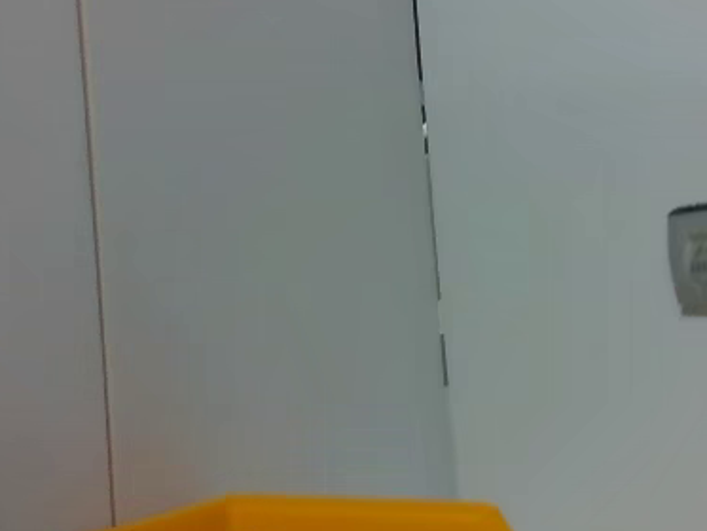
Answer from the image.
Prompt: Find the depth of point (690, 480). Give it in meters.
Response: 0.901

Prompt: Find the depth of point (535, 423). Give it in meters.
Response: 0.959

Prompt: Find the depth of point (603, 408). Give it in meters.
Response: 0.933

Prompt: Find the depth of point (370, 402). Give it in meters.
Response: 0.891

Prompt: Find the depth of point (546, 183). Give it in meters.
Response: 0.961

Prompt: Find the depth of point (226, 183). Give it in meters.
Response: 0.768

